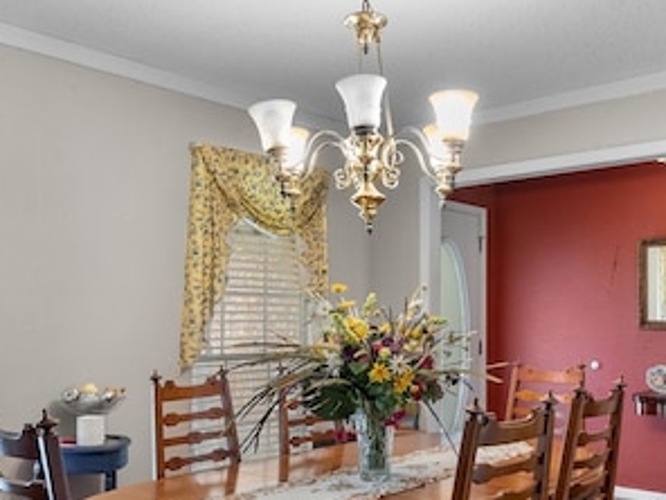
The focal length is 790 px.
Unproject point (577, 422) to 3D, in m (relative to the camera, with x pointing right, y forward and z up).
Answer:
(0.65, 2.03, -0.46)

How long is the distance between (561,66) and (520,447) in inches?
75.7

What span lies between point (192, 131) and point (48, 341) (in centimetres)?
131

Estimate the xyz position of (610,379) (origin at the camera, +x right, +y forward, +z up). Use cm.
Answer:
(203, 560, -95)

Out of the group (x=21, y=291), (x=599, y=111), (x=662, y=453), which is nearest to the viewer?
(x=21, y=291)

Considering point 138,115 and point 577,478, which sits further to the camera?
point 138,115

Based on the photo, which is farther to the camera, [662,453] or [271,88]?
[662,453]

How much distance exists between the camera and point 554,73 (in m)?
3.96

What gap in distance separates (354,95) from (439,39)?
1.28m

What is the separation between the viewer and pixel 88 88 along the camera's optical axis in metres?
3.74

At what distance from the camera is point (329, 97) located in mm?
4489

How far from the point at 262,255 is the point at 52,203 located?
127 centimetres

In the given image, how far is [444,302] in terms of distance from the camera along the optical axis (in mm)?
5883

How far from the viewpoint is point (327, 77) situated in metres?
4.10

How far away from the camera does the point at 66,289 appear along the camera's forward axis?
3.58 meters

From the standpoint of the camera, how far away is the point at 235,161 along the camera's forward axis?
14.0ft

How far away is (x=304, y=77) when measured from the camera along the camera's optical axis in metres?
4.10

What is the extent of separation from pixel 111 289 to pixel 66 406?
0.59 m

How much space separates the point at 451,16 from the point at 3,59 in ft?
6.17

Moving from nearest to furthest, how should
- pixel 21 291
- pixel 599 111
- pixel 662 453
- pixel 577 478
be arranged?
pixel 577 478, pixel 21 291, pixel 599 111, pixel 662 453

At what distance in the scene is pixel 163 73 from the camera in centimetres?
401

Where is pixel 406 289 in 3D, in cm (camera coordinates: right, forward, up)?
(46, 493, -25)

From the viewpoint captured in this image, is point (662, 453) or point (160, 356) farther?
point (662, 453)
